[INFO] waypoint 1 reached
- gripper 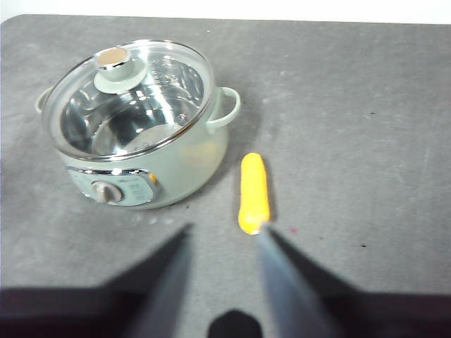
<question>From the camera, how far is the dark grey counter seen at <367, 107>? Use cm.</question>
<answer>55.0 cm</answer>
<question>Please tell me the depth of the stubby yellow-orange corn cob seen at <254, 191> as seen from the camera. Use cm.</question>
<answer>43.6 cm</answer>
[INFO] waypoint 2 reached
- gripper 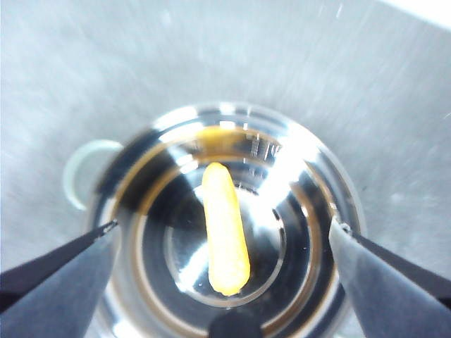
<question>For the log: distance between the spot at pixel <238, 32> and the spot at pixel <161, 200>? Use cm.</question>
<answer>28.5 cm</answer>
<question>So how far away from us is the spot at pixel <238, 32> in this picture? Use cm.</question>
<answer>47.3 cm</answer>
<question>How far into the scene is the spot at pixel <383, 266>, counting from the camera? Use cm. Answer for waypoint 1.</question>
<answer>39.0 cm</answer>
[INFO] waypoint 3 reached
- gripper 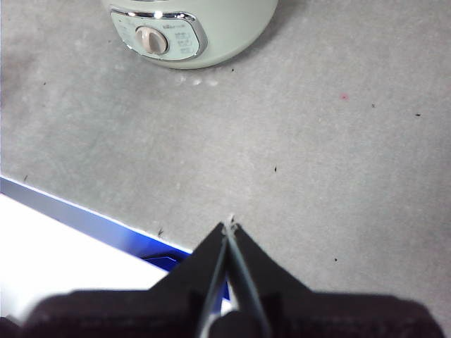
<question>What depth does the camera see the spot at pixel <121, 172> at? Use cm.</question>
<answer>42.0 cm</answer>
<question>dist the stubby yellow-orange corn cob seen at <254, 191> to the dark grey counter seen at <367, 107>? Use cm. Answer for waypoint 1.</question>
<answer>27.0 cm</answer>
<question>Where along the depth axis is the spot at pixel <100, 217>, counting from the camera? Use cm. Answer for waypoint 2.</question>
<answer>26.9 cm</answer>
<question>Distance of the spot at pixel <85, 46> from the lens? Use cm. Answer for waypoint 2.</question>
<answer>47.1 cm</answer>
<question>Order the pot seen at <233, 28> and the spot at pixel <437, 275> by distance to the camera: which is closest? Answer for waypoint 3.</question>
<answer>the spot at pixel <437, 275></answer>
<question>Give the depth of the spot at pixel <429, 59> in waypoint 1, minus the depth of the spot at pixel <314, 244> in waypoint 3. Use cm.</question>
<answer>24.7 cm</answer>
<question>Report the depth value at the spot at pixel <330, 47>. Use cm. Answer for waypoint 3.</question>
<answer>44.1 cm</answer>
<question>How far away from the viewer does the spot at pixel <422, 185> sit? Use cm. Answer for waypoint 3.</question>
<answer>35.8 cm</answer>
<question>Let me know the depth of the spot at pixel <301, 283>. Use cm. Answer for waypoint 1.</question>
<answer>8.3 cm</answer>
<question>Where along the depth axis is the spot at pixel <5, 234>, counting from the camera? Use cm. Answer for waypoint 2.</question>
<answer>39.7 cm</answer>
